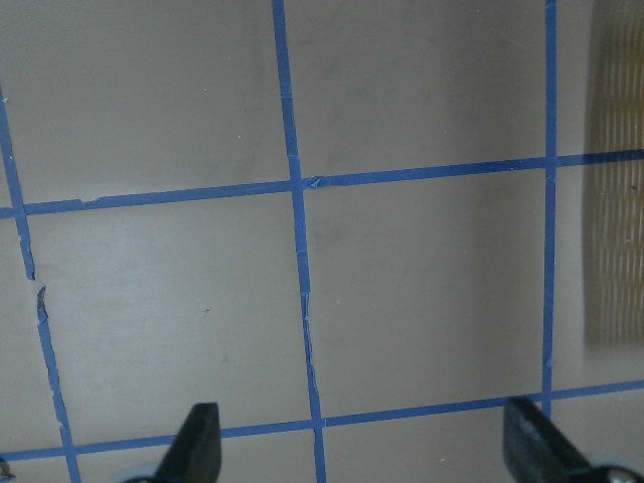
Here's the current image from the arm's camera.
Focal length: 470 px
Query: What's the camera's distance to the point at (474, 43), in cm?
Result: 40.6
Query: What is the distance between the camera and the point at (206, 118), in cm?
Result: 40.3
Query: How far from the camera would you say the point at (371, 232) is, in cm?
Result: 43.6
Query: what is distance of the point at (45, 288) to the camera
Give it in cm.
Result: 42.3
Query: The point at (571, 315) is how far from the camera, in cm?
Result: 46.8
